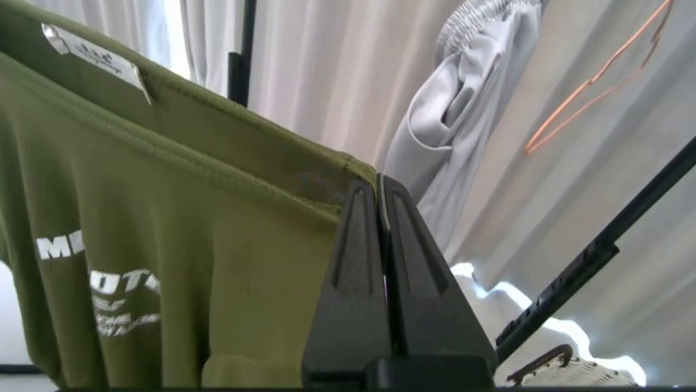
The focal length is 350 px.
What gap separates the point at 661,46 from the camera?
87.0 cm

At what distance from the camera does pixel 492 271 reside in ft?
4.441

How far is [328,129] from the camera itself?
154.8 centimetres

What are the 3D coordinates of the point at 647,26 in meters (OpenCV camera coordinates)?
(0.753, -0.418, 0.865)

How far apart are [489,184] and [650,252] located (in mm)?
515

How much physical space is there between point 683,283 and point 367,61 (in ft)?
4.066

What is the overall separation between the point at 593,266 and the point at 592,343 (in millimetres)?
1051

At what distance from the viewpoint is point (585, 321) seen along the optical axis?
129.5 cm

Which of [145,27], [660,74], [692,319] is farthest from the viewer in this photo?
[145,27]

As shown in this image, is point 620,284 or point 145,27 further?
point 145,27

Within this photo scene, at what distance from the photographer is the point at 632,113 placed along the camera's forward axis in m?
0.958

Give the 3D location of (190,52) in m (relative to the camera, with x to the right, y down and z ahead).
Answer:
(-0.778, -0.721, 1.777)

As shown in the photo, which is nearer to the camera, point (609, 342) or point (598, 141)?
point (598, 141)

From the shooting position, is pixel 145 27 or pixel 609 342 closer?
pixel 609 342

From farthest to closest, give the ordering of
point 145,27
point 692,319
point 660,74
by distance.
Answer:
1. point 145,27
2. point 692,319
3. point 660,74

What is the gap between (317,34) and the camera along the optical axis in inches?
53.36

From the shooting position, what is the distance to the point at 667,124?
3.065 feet

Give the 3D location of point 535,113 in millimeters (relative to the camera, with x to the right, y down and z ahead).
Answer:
(586, -250, 1075)

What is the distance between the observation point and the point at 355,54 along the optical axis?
4.342 ft

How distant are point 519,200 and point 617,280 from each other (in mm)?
415

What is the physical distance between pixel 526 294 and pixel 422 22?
42.66 inches

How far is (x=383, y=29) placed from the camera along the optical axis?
1.225 metres

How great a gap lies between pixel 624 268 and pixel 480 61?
1.173 m
